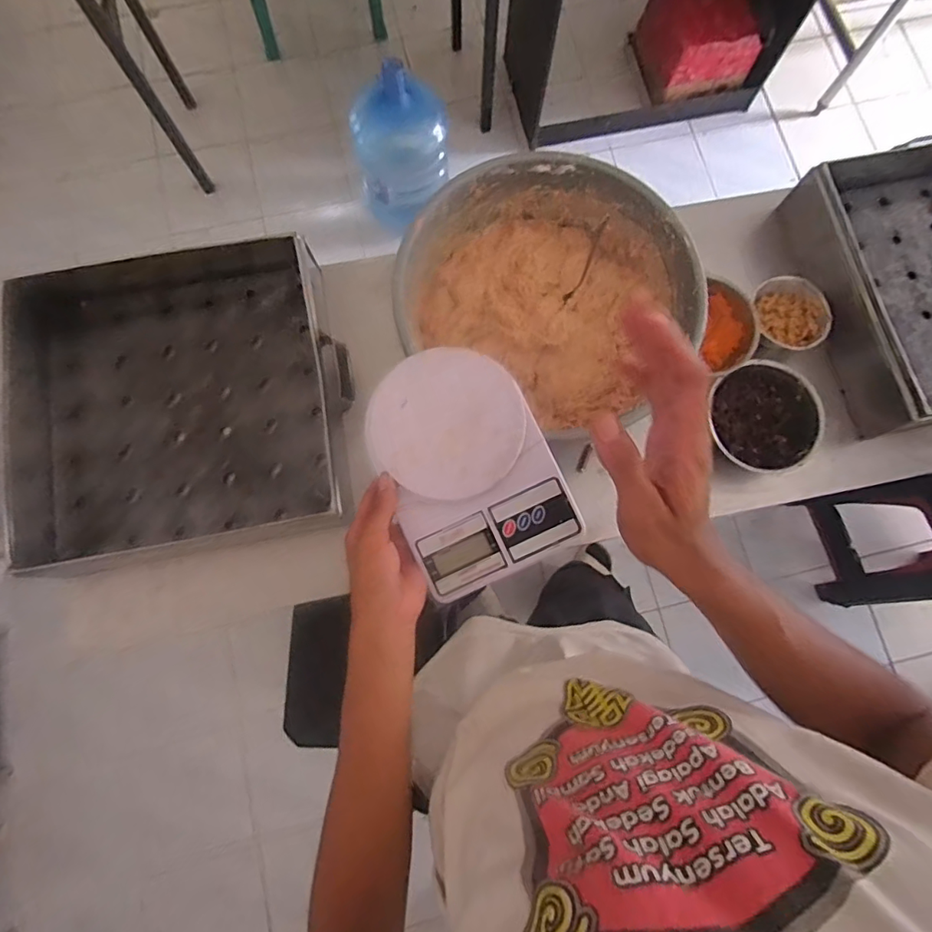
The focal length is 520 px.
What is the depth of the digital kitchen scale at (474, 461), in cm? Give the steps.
Edges: (409, 356), (512, 574)
Physical size ≈ 21.6 cm
Size in the image = √((512 - 409)² + (574 - 356)²) = 241 px
Depth = focal length · physical size / size in the image = 520 · 21.6 / 241 = 46.6 cm
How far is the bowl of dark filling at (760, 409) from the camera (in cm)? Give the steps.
Edges: (710, 416), (824, 416)
Physical size ≈ 16.3 cm
Size in the image = 824 - 710 = 114 px
Depth = focal length · physical size / size in the image = 520 · 16.3 / 114 = 74.4 cm
